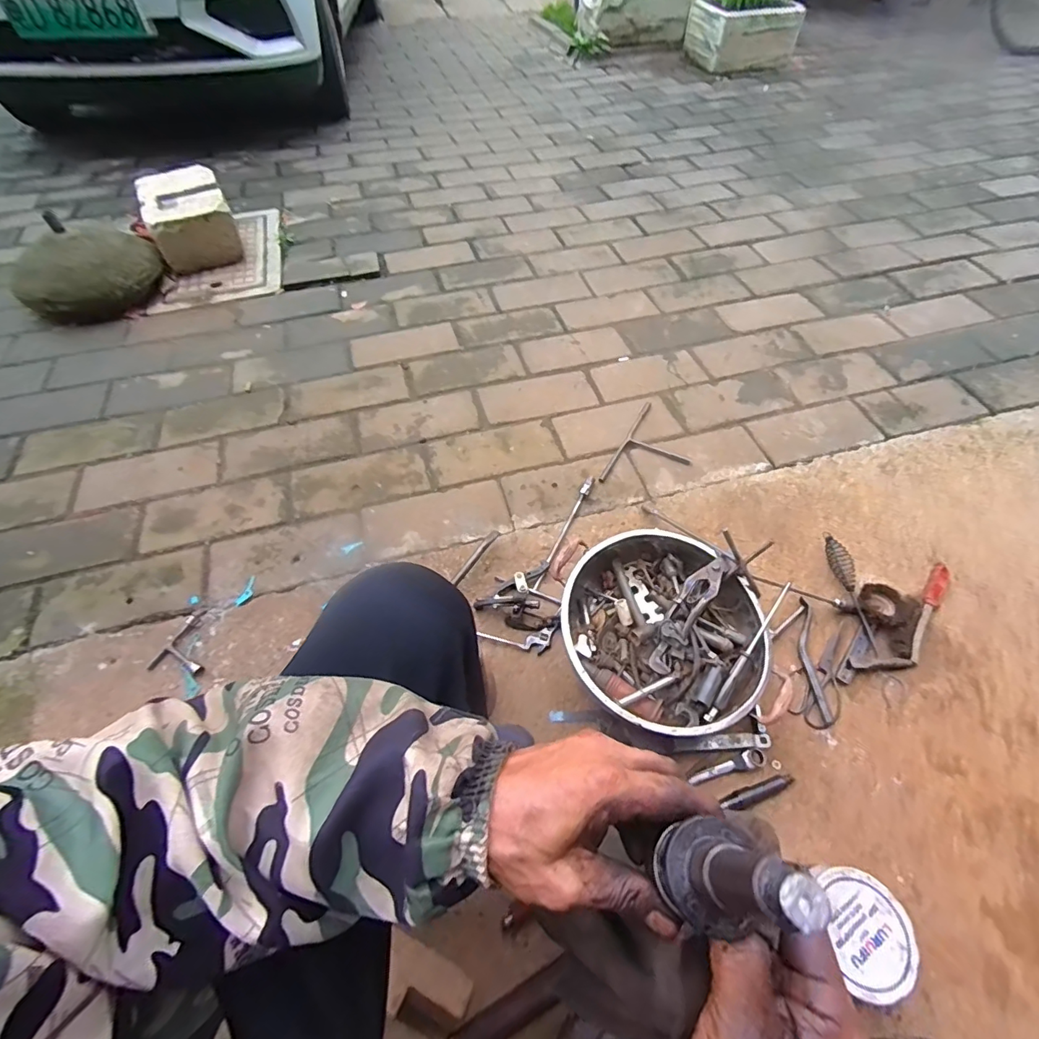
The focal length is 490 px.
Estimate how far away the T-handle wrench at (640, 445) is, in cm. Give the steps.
Edges: (596, 481), (691, 461)
Physical span across the view ≈ 21.5 cm
Span in the image = √((691 - 596)² + (481 - 461)²) = 97 px
Distance from the camera = focal length · physical span / span in the image = 490 · 21.5 / 97 = 108.6 cm
